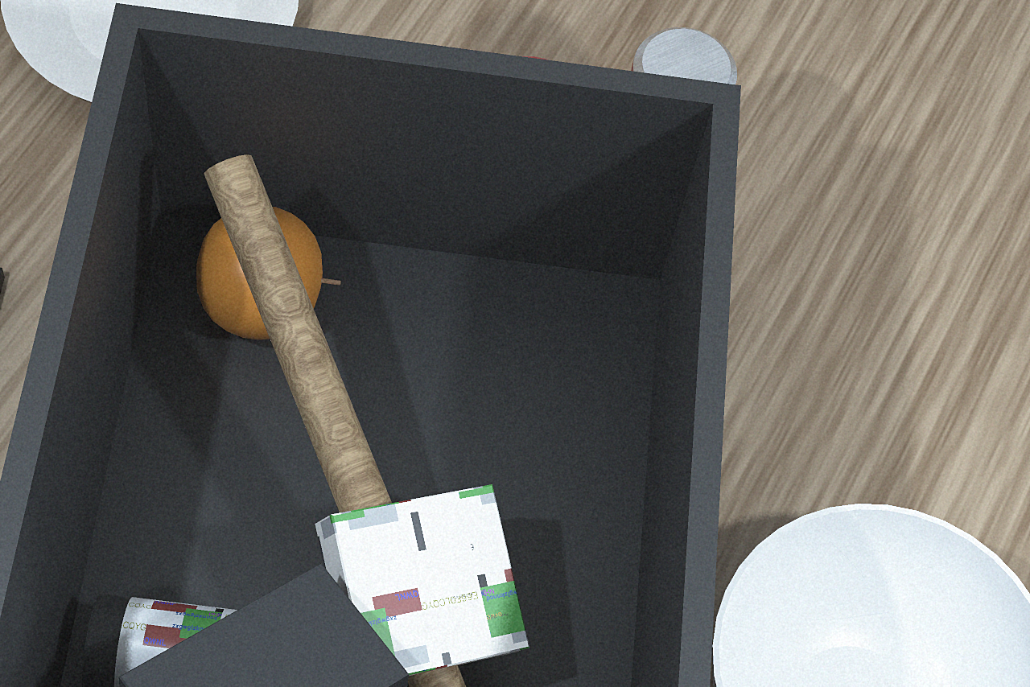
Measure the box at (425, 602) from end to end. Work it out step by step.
True size ≈ 7.8 cm
Endpoints: (403, 501), (440, 668)
Apparent size = √((440 − 403)² + (668 − 501)²) = 171 px
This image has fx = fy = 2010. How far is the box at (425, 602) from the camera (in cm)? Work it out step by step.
Distance from the camera = focal length × true size / apparent size = 2010 × 7.8 / 171 = 91.7 cm
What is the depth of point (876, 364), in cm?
109.3
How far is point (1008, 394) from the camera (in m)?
1.092
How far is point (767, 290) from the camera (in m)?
1.110
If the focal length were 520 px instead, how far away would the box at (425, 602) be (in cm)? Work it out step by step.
Distance from the camera = focal length × true size / apparent size = 520 × 7.8 / 171 = 23.7 cm
